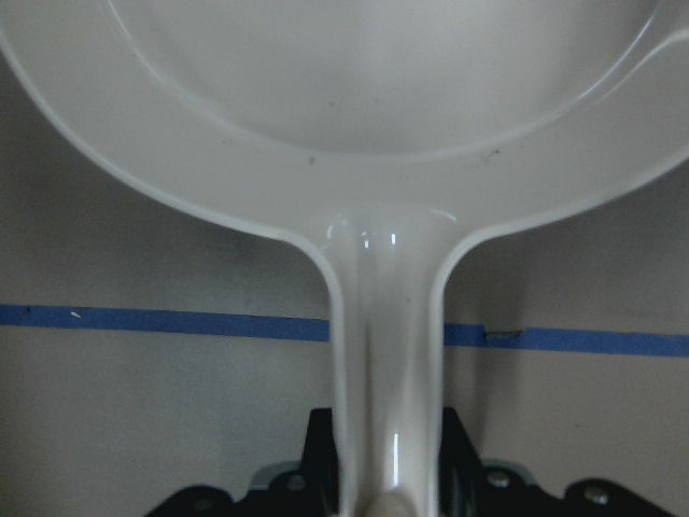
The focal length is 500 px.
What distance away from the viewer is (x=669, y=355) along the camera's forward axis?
0.20 m

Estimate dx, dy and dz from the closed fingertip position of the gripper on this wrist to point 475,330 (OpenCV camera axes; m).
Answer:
(0.040, -0.029, 0.042)

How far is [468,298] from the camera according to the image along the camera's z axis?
200 millimetres

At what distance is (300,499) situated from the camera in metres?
0.11

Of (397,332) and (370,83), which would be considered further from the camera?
(370,83)

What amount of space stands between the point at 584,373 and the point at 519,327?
34 mm

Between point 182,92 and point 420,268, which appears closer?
point 420,268

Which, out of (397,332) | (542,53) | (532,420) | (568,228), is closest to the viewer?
(397,332)

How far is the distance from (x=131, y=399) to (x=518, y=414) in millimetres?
168

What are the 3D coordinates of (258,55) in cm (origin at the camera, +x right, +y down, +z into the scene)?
(-3.1, -7.2, 17.6)

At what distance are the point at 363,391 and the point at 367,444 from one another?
0.01m

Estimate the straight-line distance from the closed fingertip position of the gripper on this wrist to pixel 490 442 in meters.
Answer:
0.08

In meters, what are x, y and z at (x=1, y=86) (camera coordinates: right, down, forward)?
(-0.131, -0.066, 0.188)

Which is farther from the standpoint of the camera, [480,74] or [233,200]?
[480,74]

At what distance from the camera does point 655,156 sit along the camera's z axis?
13.3cm

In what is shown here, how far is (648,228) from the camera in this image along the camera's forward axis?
0.19 meters

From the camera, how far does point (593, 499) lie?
4.05 inches

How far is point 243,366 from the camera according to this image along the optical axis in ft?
0.70

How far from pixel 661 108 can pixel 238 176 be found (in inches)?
5.05

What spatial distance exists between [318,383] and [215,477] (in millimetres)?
69

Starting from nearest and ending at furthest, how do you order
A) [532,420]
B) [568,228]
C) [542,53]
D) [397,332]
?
[397,332]
[542,53]
[568,228]
[532,420]

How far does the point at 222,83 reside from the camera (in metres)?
0.18

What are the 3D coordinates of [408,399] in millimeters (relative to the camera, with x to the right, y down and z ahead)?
(17, 38, 138)

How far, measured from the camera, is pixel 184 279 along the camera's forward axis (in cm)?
20.4

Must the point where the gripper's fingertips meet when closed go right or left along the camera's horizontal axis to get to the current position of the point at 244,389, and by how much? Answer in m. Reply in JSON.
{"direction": "left", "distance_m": 0.056}

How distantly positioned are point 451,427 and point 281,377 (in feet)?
0.30

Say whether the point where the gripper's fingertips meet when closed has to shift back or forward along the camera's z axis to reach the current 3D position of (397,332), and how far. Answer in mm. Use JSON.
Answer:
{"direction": "back", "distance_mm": 22}
